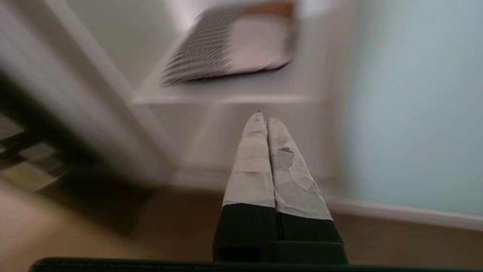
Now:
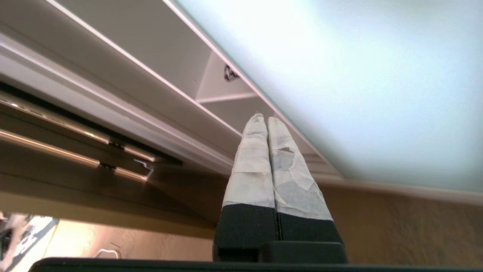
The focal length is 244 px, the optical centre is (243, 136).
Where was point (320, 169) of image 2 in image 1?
[217, 179]
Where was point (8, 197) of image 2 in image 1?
out of view
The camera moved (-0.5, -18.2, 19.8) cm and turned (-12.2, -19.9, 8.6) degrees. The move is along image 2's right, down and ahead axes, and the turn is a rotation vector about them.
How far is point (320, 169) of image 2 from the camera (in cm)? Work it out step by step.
In image 1: (217, 179)
Lens distortion: small
Corrected for the turn = (217, 179) rotated by (12.2, 19.9, -8.6) degrees = (306, 124)
Shift in y = 124 - 169 = -45 px
Pixels from centre = 124 - 136 = -12 px
Depth = (focal length × move down - pixels from centre × move ahead) / shift = (244 × (-18.2) - (-12) × 19.8) / (-45) = (-4440.8 - (-237.6)) / (-45) = -4203.2 / (-45) = 93.4 cm
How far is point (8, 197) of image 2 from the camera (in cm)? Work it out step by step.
In image 1: out of view, so can't triangulate
Estimated depth ≈ 52.0 cm
